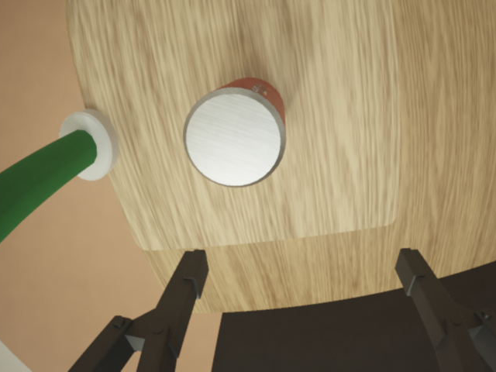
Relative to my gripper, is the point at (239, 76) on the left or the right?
left

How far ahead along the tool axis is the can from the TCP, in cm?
9.0 centimeters

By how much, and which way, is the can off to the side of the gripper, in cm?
4.1 centimeters to the left

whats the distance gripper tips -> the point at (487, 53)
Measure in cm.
33.3 centimeters

